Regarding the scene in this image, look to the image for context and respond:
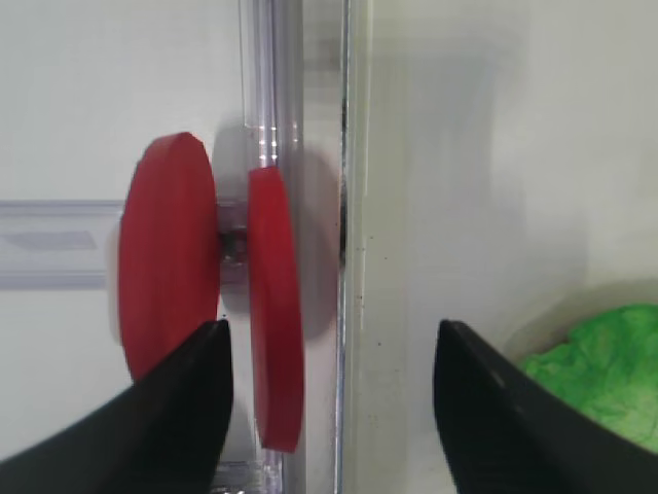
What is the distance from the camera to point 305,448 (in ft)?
0.71

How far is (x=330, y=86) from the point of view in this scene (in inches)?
7.31

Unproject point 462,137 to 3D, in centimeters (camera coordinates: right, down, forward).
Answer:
(5.0, -3.3, 19.1)

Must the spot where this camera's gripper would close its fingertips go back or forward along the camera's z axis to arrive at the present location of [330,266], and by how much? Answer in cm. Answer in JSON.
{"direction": "forward", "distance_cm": 8.0}

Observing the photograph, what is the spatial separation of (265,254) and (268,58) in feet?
0.30

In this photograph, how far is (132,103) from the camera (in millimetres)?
185

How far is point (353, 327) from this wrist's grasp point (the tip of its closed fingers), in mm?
87

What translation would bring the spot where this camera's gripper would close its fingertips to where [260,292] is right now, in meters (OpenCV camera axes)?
(-0.018, -0.011, 0.003)

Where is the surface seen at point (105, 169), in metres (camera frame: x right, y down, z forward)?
(-0.084, -0.021, 0.190)

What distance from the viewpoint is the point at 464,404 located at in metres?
0.10

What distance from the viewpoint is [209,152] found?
190 mm

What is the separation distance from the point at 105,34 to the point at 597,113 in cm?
18.1

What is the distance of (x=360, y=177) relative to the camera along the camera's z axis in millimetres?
193

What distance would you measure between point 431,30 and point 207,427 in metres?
0.15

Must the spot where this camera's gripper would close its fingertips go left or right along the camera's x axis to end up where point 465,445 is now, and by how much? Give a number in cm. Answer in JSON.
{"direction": "right", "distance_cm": 2.5}

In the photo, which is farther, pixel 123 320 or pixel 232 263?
pixel 232 263

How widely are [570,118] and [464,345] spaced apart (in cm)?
12.5

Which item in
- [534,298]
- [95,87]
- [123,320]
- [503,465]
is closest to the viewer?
[503,465]

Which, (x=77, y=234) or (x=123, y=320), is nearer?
(x=123, y=320)

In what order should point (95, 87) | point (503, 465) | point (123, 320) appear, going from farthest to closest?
1. point (95, 87)
2. point (123, 320)
3. point (503, 465)

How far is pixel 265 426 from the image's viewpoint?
12.8 cm

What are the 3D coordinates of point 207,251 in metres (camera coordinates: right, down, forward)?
(-0.041, 0.009, 0.169)

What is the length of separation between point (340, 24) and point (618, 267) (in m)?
0.14

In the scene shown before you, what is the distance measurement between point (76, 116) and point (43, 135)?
1.4cm

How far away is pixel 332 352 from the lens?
0.686 ft

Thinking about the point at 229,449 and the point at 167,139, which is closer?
the point at 167,139

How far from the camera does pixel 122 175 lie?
0.19m
